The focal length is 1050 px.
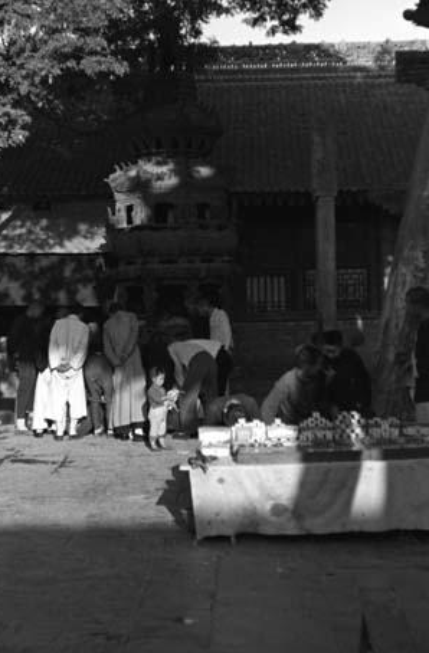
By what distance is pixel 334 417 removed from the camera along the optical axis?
7.60m

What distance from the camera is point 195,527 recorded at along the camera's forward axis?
7.10m

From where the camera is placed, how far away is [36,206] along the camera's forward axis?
19699 millimetres

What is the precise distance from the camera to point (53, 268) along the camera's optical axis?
19.2 meters

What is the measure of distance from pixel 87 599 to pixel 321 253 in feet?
26.0

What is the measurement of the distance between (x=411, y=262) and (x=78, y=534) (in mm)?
3633

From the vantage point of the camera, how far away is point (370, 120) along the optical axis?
21590 millimetres

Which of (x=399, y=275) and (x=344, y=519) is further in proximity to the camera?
(x=399, y=275)

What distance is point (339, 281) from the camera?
20185mm

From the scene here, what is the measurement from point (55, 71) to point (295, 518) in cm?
655

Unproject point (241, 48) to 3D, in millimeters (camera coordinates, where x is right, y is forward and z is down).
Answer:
(608, 23537, -6333)

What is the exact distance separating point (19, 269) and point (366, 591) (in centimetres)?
1464

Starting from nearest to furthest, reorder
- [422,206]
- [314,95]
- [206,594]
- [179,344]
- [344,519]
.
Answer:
[206,594] < [344,519] < [422,206] < [179,344] < [314,95]

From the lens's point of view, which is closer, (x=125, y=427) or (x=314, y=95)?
(x=125, y=427)

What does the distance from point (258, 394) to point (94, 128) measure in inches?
226

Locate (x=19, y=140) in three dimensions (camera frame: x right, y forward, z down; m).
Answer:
(-2.18, 11.60, -2.08)

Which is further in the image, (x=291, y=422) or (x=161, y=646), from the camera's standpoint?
(x=291, y=422)

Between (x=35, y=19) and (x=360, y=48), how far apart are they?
13434mm

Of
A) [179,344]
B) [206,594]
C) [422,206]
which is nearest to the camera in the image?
[206,594]

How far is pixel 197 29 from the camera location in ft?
48.0

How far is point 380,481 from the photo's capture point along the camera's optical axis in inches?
271

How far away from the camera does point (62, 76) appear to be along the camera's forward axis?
12601 millimetres
